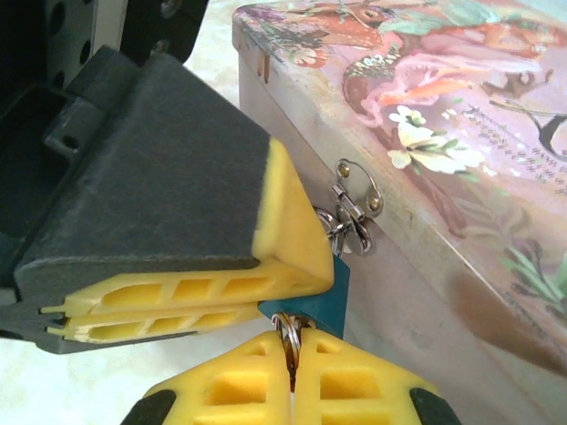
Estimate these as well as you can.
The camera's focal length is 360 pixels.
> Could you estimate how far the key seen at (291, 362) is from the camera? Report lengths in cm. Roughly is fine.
8
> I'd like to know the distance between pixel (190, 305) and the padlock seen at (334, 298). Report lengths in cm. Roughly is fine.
4
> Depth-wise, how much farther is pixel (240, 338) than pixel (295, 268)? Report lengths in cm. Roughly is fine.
10
